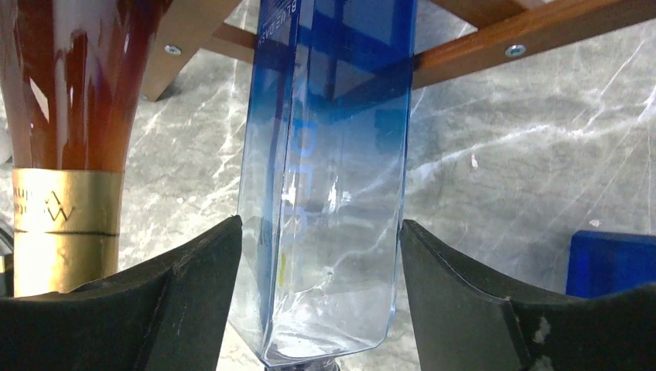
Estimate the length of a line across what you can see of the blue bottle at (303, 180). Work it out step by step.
Real size ~ 7.8 cm
Edges: (241, 175), (403, 188)
Apparent size = sqrt((403 - 241)**2 + (188 - 175)**2) = 163 px
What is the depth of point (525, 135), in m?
0.209
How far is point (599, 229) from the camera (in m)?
0.197
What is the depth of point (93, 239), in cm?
10.9
